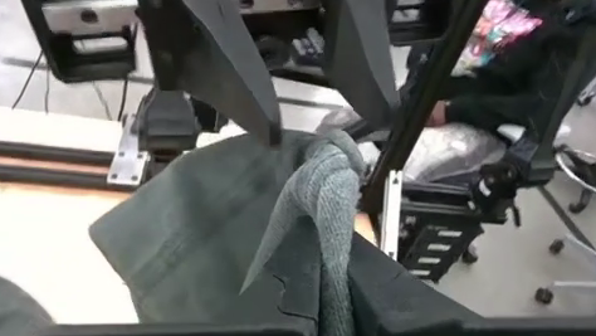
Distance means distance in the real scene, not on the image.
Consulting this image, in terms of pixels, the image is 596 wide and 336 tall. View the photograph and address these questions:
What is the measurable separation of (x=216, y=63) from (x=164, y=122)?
1.538 ft

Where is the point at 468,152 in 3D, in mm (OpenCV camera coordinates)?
(534, -48, 1307)

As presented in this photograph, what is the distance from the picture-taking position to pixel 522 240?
7.045 ft

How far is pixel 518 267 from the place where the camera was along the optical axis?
6.508 feet

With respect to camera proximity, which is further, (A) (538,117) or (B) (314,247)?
(A) (538,117)

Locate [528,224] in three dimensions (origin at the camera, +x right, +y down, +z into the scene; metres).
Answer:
(1.246, 0.305, 2.264)

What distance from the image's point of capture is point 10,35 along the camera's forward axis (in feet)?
7.83

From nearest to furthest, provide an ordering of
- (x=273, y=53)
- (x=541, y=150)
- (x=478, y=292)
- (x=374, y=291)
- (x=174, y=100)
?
(x=374, y=291) → (x=273, y=53) → (x=174, y=100) → (x=541, y=150) → (x=478, y=292)

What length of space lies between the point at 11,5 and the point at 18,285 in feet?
9.99

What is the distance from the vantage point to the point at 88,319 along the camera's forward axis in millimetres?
480

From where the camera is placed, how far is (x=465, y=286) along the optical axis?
5.957 ft

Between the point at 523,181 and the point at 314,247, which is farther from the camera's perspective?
the point at 523,181

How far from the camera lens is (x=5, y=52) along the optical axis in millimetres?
2248

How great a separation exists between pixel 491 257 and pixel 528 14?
1.12 metres

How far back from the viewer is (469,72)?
1436 millimetres

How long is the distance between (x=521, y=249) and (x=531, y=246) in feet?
0.26

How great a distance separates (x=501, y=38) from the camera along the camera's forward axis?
1.39m

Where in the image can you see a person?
[524, 43]
